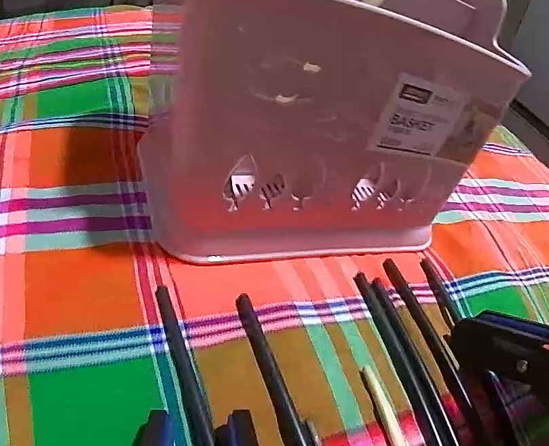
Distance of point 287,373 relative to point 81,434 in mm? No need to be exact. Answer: 72 mm
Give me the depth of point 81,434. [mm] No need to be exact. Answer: 102 mm
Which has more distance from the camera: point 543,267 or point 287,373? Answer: Point 543,267
